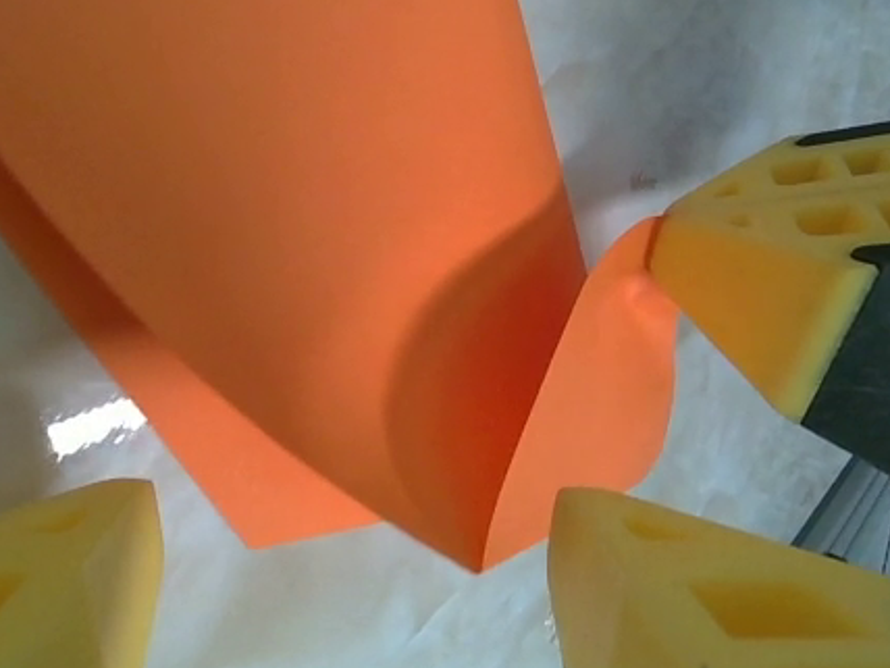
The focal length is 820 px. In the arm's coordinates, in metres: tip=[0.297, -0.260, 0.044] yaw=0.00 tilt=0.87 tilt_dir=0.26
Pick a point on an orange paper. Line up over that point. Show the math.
Orange paper: pixel (213, 50)
Where the gripper would land: (199, 437)
Gap right in the image: about 0.004 m
Gap up in the image: about 0.051 m
Image right, in the arm's axes = (cos(yaw), sin(yaw)) = (cos(0.00), sin(0.00)) = (1.000, 0.000)
Image up, in the arm's axes = (-sin(yaw), cos(yaw)) = (0.000, 1.000)
Move = gap right * image right + gap up * image up = 0.004 * (1.000, 0.000) + 0.051 * (0.000, 1.000) = (0.004, 0.051) m
Goal = tip + move = (0.297, -0.260) + (0.004, 0.051) = (0.301, -0.209) m
Distance to move = sqrt(0.004^2 + 0.051^2) = 0.051 m
Already lined up (within 0.02 m)? 0.051 >= 0.02, so no
